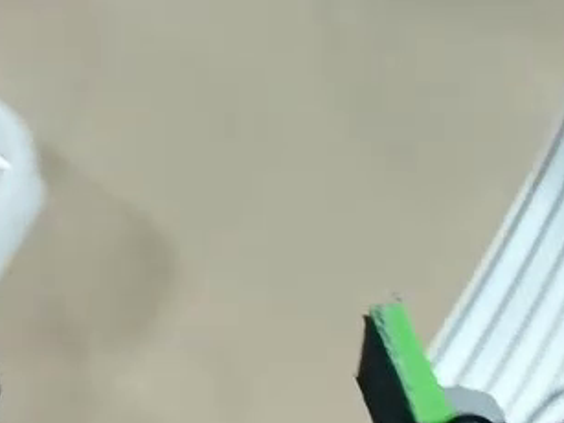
Query: In this picture, how far from the camera is pixel [78, 370]?
Result: Approx. 441mm.
Query: From where the camera sits, does pixel [557, 390] lie nearer than pixel [61, 92]?
Result: Nope.
Query: Along the viewing direction, how far away is pixel [94, 87]?
Result: Approx. 480mm.
Query: How much distance separates the camera from pixel [405, 138]?
Result: Approx. 486mm.
Query: Range to pixel [226, 203]?
Result: Approx. 469mm.
Query: Work out how far pixel [219, 274] is from the camera's viewpoint.
Result: Approx. 459mm.
Query: How far is pixel [226, 203] to pixel [94, 87]?
Result: Approx. 134mm.
